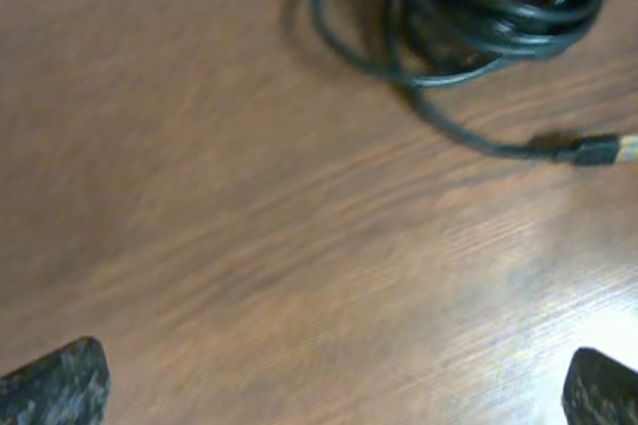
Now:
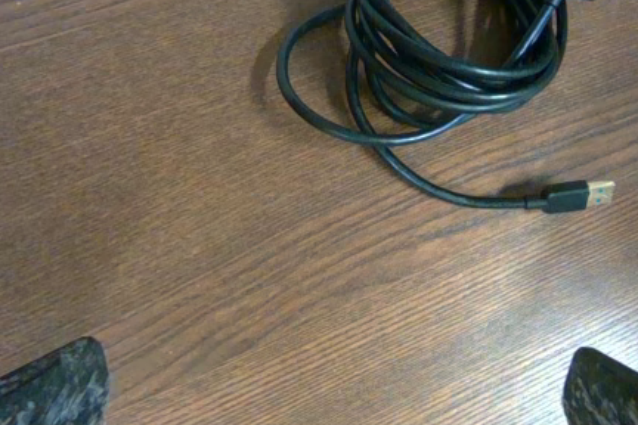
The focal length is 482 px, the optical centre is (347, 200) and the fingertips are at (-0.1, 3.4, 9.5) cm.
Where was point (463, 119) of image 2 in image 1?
[499, 64]
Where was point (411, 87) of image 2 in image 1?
[449, 28]
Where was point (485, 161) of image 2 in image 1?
[515, 111]
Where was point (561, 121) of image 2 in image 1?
[594, 75]
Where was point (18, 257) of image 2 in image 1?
[37, 183]
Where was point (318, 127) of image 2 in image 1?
[350, 65]
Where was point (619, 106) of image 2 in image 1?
out of view
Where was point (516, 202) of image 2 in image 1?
[544, 154]
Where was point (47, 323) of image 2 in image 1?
[66, 251]
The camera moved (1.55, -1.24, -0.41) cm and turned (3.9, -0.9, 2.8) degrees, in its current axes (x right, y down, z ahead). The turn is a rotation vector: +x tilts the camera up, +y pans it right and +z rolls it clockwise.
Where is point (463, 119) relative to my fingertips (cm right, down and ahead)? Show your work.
Same point in image 1: (499, 64)
Lens distortion: small
Corrected for the turn = (499, 64) rotated by (-3.9, 0.9, -2.8) degrees = (499, 91)
Parallax in x = 499 - 463 = 36 px
Pixels from centre = 499 - 347 = 152 px
Depth = (focal length * move right - pixels from centre * move ahead) / parallax = (482 * 1.55 - 152 * (-0.41)) / 36 = (747.1 - (-62.32)) / 36 = 809.42 / 36 = 22.5 cm
Right of the camera = (x - centre x) * depth / focal length = (463 - 347) * 22.5 / 482 = 5.4 cm
Down from the camera = (y - centre y) * depth / focal length = (119 - 200) * 22.5 / 482 = -3.8 cm
Offset = (right, down, depth) - fingertips = (5.4, -3.8, 22.5) - (-0.1, 3.4, 9.5) = (5.5, -7.2, 13.0) cm
Between the fingers? no
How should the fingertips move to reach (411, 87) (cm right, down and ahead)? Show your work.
Same point in image 1: (449, 28)
Lens distortion: small
Corrected for the turn = (449, 28) rotated by (-3.9, 0.9, -2.8) degrees = (447, 59)
Parallax in x = 447 - 411 = 36 px
Pixels from centre = 447 - 347 = 100 px
Depth = (focal length * move right - pixels from centre * move ahead) / parallax = (482 * 1.55 - 100 * (-0.41)) / 36 = (747.1 - (-41)) / 36 = 788.1 / 36 = 21.9 cm
Right of the camera = (x - centre x) * depth / focal length = (411 - 347) * 21.9 / 482 = 2.9 cm
Down from the camera = (y - centre y) * depth / focal length = (87 - 200) * 21.9 / 482 = -5.1 cm
Offset = (right, down, depth) - fingertips = (2.9, -5.1, 21.9) - (-0.1, 3.4, 9.5) = (3.0, -8.5, 12.4) cm
Between the fingers? no
